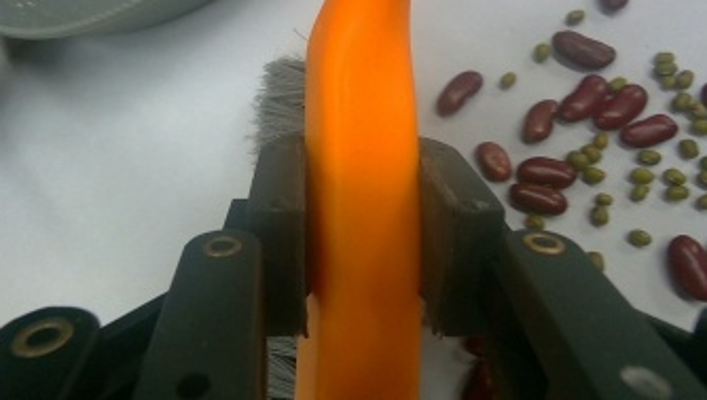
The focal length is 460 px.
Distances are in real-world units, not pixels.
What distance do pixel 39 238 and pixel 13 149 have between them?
4.6cm

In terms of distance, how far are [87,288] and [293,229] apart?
0.127m

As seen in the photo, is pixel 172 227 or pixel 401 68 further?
pixel 172 227

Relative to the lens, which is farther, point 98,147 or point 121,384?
point 98,147

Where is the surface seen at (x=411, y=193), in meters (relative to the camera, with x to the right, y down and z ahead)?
(0.011, -0.001, 0.090)

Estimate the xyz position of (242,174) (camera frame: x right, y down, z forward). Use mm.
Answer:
(-39, -9, 159)

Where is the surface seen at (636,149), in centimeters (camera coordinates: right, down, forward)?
(7.9, -1.4, 13.3)

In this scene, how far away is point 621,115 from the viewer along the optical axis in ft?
0.440

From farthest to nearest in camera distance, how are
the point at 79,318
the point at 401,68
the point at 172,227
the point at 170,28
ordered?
the point at 170,28, the point at 172,227, the point at 401,68, the point at 79,318

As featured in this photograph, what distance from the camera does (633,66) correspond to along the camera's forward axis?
0.139 m

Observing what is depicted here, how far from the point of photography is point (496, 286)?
7.6 centimetres

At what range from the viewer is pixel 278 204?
76mm

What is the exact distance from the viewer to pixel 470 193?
79mm

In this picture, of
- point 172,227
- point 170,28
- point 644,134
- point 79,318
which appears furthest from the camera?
point 170,28

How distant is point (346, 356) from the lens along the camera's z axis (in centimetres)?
8.6

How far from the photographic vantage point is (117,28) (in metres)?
0.161

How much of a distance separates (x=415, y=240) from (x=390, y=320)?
16 millimetres

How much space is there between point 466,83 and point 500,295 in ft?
0.292

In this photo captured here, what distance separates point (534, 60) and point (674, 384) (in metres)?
0.117

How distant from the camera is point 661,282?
12.4 cm

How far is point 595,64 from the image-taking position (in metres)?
0.139

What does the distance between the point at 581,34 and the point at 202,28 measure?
0.136 m

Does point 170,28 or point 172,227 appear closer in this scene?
point 172,227
